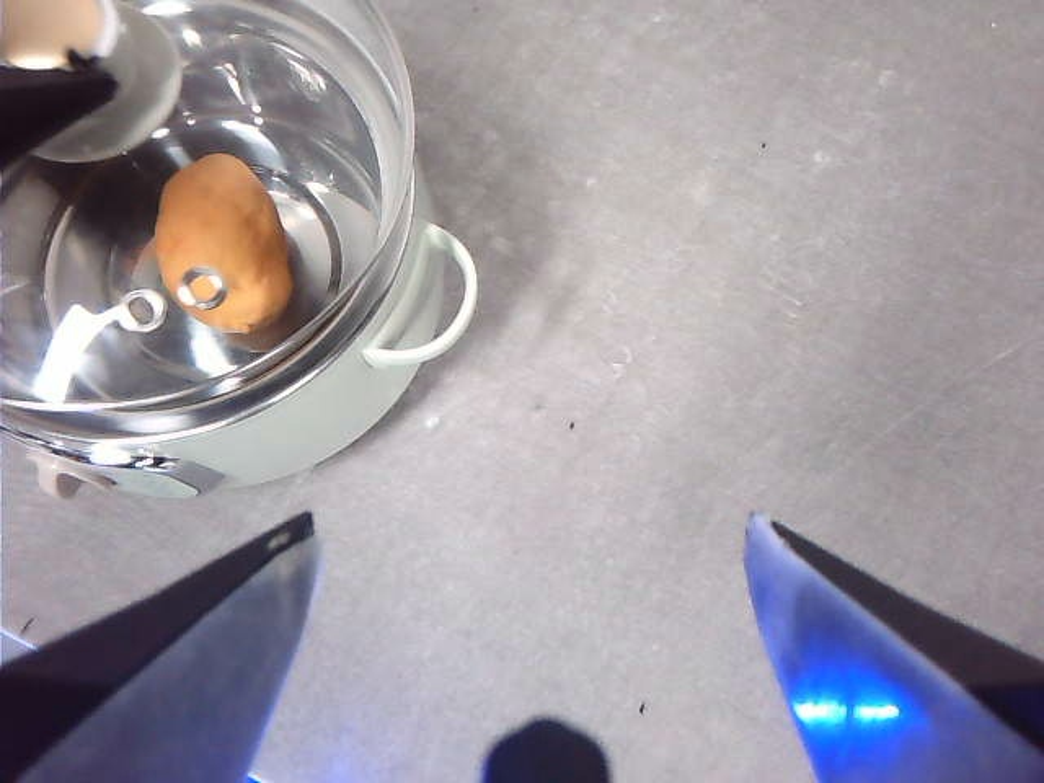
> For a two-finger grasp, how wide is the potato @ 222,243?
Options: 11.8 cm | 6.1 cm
6.1 cm
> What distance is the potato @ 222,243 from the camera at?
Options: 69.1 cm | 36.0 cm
36.0 cm
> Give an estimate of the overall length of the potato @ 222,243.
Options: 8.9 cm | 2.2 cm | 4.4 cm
8.9 cm
